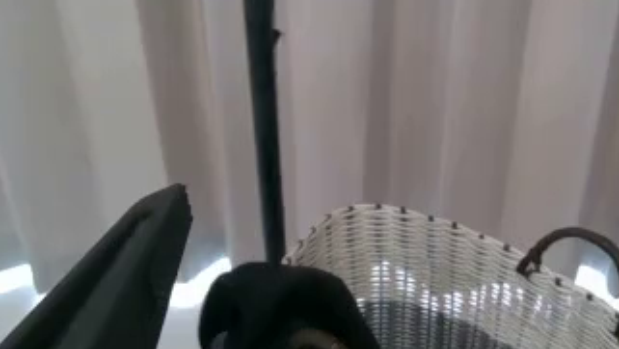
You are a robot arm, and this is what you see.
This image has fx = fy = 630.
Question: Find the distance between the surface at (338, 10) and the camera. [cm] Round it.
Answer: Around 93 cm.

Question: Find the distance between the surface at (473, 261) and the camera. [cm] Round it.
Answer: Around 76 cm.

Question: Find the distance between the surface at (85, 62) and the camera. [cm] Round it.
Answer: Around 103 cm.

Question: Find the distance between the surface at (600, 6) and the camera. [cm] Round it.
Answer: Around 89 cm.

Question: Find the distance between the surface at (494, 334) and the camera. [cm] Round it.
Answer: Around 77 cm.

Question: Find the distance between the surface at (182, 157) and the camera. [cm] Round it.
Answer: Around 113 cm.

